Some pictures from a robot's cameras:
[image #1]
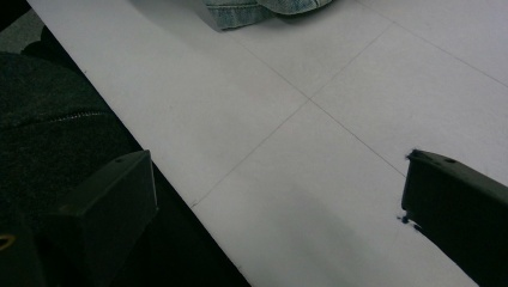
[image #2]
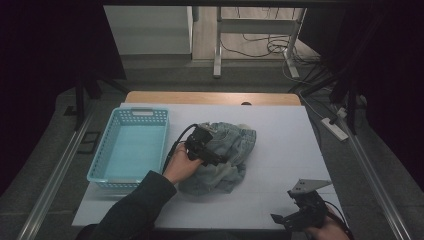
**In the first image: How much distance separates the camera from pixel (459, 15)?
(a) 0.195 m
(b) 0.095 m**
a

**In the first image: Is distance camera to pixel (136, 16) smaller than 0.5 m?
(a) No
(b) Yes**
b

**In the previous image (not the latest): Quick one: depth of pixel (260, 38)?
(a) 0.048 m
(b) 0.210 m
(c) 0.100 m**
b

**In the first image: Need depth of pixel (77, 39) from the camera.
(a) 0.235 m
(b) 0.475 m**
a

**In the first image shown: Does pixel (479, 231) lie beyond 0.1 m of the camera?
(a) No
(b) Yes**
a

